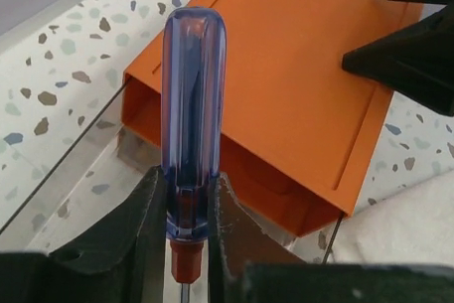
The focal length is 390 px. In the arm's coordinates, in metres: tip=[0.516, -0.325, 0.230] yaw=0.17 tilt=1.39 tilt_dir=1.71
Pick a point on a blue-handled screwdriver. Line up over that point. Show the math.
Blue-handled screwdriver: pixel (194, 54)
Spot straight below the gripper: (188, 178)
Error right in the image ≈ -0.007 m
Error up in the image ≈ 0.019 m
Image right, in the arm's axes = (cos(yaw), sin(yaw)) = (cos(0.17), sin(0.17)) = (0.986, 0.169)
Image up, in the arm's axes = (-sin(yaw), cos(yaw)) = (-0.169, 0.986)
Move = error right * image right + error up * image up = -0.007 * (0.986, 0.169) + 0.019 * (-0.169, 0.986) = (-0.010, 0.018) m
Target = tip + move = (0.516, -0.325) + (-0.010, 0.018) = (0.506, -0.307) m
Length of the move = sqrt((-0.010)^2 + 0.018^2) = 0.021 m
Already lined up (within 0.02 m)? 0.021 >= 0.02, so no
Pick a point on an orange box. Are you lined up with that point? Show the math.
Orange box: pixel (295, 2)
Spot straight below the gripper: (188, 178)
Error right in the image ≈ 0.092 m
Error up in the image ≈ 0.182 m
Image right, in the arm's axes = (cos(yaw), sin(yaw)) = (cos(0.17), sin(0.17)) = (0.986, 0.169)
Image up, in the arm's axes = (-sin(yaw), cos(yaw)) = (-0.169, 0.986)
Move = error right * image right + error up * image up = 0.092 * (0.986, 0.169) + 0.182 * (-0.169, 0.986) = (0.060, 0.195) m
Target = tip + move = (0.516, -0.325) + (0.060, 0.195) = (0.576, -0.130) m
Length of the move = sqrt(0.060^2 + 0.195^2) = 0.204 m
Lined up (within 0.02 m)? 0.204 >= 0.02, so no
